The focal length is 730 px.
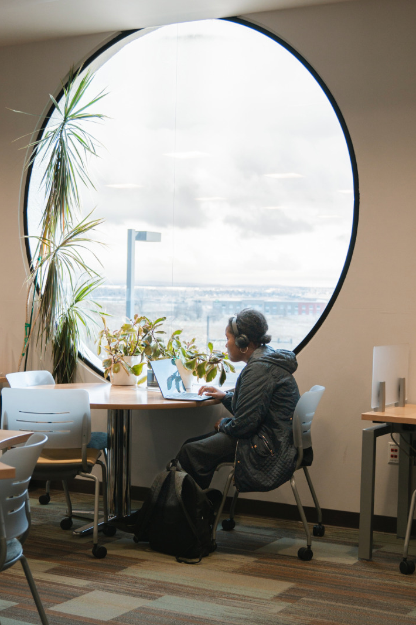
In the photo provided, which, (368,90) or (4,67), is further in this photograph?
(4,67)

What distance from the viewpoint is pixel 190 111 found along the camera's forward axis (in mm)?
5195

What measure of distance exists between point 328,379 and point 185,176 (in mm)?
1782

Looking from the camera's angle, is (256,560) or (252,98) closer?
(256,560)

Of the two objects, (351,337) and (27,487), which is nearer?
(27,487)

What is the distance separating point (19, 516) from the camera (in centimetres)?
238

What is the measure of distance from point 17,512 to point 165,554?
5.52 ft

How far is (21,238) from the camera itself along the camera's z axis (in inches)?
220

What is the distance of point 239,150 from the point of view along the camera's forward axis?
5070 mm

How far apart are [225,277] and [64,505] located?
1890 mm

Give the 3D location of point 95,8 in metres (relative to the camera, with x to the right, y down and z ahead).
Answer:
(-0.74, -1.99, 4.78)

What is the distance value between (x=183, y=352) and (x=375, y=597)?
6.12ft

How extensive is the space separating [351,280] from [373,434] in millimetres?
1076

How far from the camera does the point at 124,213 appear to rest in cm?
546

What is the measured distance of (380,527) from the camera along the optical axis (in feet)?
14.4

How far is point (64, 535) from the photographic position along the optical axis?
4.18 meters

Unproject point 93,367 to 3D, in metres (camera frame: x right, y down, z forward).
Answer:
(-0.83, 0.40, 5.29)

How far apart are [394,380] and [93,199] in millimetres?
2701

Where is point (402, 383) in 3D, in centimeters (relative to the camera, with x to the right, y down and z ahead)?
(112, 41, 423)

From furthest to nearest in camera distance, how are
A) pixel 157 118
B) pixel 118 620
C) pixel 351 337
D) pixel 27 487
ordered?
pixel 157 118 > pixel 351 337 > pixel 118 620 > pixel 27 487

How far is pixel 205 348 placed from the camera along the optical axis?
5.13 m

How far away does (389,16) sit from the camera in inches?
174

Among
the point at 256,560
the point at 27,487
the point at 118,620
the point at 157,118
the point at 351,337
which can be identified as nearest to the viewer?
the point at 27,487
